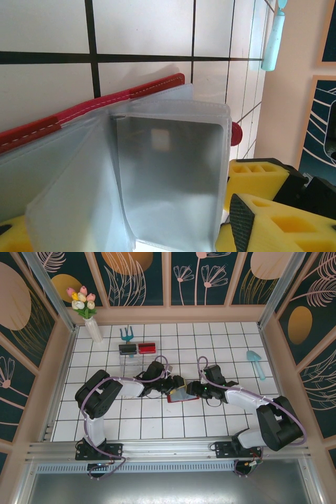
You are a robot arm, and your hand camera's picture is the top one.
Next target the greyish card at (168, 178): what gripper-frame move gets the fingertips there? No need to be exact. Left: 0 centimeters, up: 1 centimeter and forward: 1 centimeter
